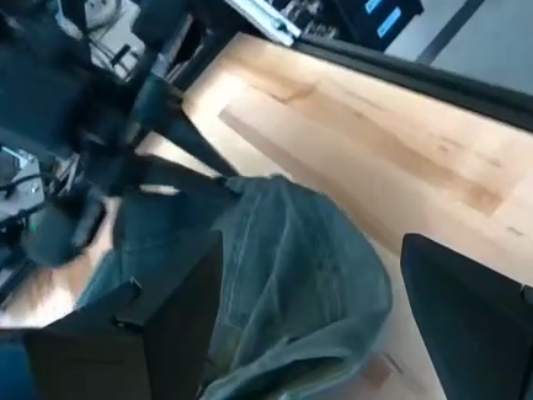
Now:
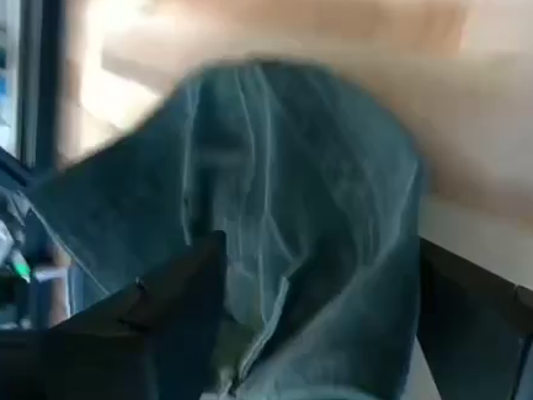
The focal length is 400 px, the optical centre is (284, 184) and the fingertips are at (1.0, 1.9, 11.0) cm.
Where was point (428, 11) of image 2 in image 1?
[480, 190]
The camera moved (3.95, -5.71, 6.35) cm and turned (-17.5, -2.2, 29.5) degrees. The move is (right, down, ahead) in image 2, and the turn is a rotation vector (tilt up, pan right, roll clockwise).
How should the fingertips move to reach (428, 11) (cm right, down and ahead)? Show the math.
Match in image 1: (480, 190)
Lens distortion: small
Without the rotation = (480, 190) rotated by (17.5, 2.2, -29.5) degrees = (458, -46)
Parallax in y = -46 - 11 = -57 px
Pixels from centre = -46 - 184 = -230 px
Depth = (focal length · move down - pixels from centre · move ahead) / parallax = (400 · (-5.71) - (-230) · 6.35) / (-57) = (-2284 - (-1460.5)) / (-57) = -823.5 / (-57) = 14.4 cm
Right of the camera = (x - centre x) · depth / focal length = (428 - 284) · 14.4 / 400 = 5.2 cm
Down from the camera = (y - centre y) · depth / focal length = (11 - 184) · 14.4 / 400 = -6.2 cm
From the fingertips = (right, down, depth) - fingertips = (5.2, -6.2, 14.4) - (1.0, 1.9, 11.0) = (4.2, -8.1, 3.4) cm
Would the fingertips close on that exact spot? no
